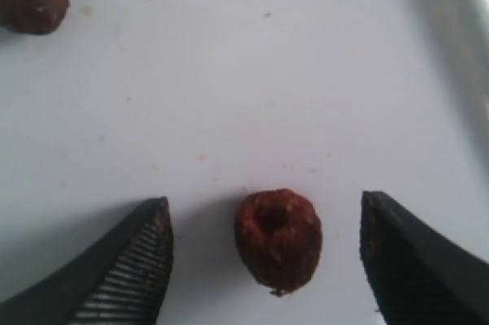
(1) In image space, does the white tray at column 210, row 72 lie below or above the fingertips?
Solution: above
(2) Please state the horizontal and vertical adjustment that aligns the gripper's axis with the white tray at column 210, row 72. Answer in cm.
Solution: 1.6 cm left / 4.4 cm up
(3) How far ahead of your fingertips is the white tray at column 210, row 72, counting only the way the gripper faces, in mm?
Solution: 11 mm
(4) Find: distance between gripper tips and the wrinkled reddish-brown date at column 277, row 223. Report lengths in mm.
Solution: 11 mm
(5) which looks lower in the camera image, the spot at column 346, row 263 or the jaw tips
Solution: the spot at column 346, row 263
